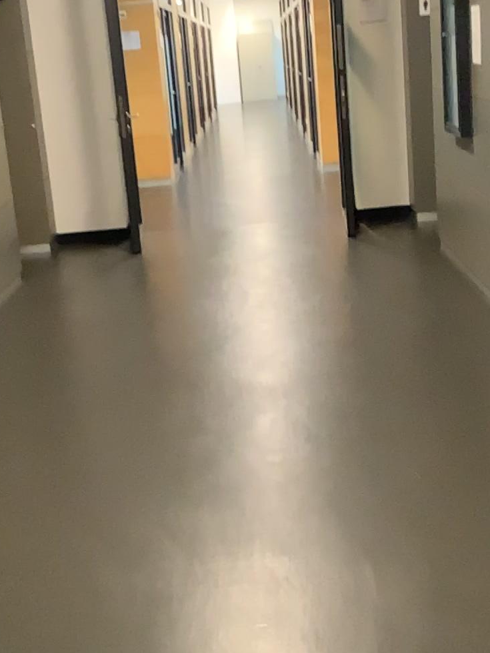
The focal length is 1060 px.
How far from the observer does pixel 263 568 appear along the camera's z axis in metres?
3.08

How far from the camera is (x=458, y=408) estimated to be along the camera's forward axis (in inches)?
167

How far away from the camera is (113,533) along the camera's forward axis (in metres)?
3.38

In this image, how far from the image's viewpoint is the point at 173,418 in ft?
14.4

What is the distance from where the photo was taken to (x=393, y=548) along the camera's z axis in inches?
124

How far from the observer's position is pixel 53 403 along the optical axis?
471 centimetres

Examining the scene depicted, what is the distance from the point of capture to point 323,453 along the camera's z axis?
3897mm
